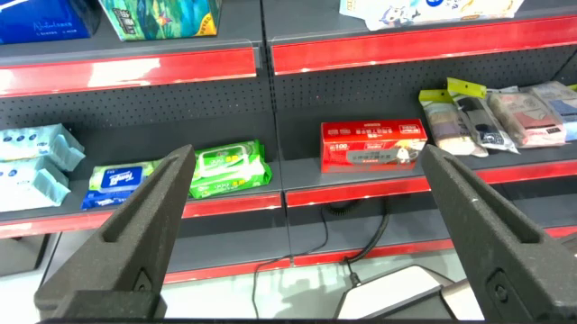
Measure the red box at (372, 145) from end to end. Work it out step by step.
Real size ≈ 21.5 cm
Endpoints: (320, 147), (424, 144)
Apparent size = √((424 − 320)² + (147 − 144)²) = 104 px
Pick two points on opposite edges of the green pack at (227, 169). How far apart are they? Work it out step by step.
Real size ≈ 10.2 cm
Endpoints: (222, 146), (232, 192)
Apparent size = √((232 − 222)² + (192 − 146)²) = 47 px
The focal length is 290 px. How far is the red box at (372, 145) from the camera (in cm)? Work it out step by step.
Distance from the camera = focal length × real size ÷ apparent size = 290 × 21.5 ÷ 104 = 60.0 cm
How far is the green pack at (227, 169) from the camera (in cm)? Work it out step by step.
Distance from the camera = focal length × real size ÷ apparent size = 290 × 10.2 ÷ 47 = 62.9 cm
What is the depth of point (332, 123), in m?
0.62
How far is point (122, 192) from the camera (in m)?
0.61
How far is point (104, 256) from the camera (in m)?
0.07
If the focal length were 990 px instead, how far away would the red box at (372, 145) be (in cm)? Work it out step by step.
Distance from the camera = focal length × real size ÷ apparent size = 990 × 21.5 ÷ 104 = 204.7 cm
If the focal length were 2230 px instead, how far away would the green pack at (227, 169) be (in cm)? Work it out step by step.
Distance from the camera = focal length × real size ÷ apparent size = 2230 × 10.2 ÷ 47 = 484.0 cm
